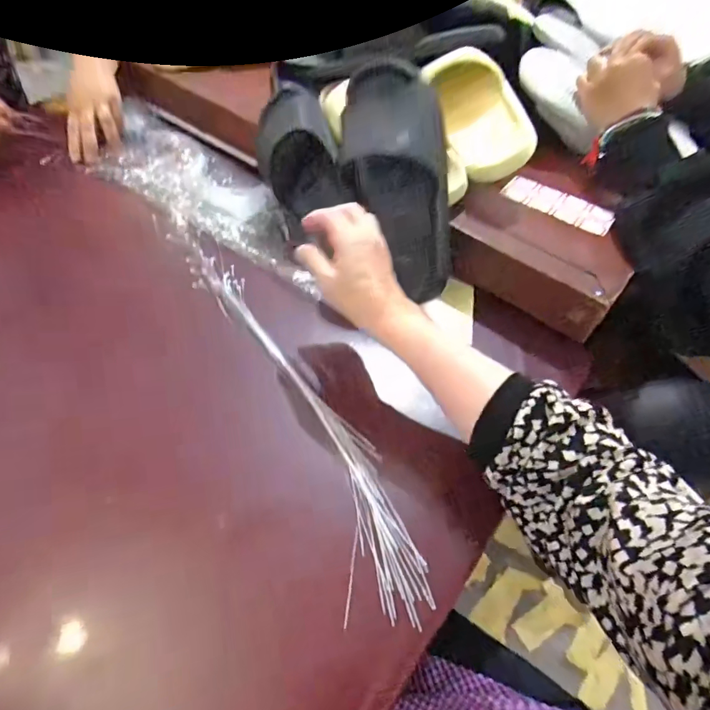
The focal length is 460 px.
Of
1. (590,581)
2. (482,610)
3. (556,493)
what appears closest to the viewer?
(590,581)

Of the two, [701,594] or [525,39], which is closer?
[701,594]

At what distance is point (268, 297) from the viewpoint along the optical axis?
56.0 cm

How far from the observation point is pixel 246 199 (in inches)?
25.40

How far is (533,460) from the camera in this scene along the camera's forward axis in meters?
0.334

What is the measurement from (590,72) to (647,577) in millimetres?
610

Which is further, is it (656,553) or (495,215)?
(495,215)

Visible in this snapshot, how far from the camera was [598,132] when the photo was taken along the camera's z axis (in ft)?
1.887

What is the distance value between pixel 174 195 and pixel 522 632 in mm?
1130

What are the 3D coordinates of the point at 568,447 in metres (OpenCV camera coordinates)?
(0.155, 0.067, 0.330)

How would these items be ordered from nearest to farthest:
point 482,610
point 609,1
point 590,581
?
point 590,581, point 482,610, point 609,1

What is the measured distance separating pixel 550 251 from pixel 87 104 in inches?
27.53

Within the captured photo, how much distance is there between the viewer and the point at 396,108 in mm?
482

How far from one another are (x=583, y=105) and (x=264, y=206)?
0.444 m

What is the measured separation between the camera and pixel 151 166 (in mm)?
681

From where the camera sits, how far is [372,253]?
39.9cm

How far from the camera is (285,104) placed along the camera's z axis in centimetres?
57.4

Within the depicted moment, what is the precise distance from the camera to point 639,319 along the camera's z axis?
83.5 cm

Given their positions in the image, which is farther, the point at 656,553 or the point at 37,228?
the point at 37,228

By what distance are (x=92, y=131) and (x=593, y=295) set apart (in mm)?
737

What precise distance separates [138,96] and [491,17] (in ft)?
1.859

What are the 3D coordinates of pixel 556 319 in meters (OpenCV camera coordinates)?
(0.228, -0.040, 0.513)

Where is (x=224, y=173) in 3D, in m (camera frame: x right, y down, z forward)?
(-0.195, -0.272, 0.681)
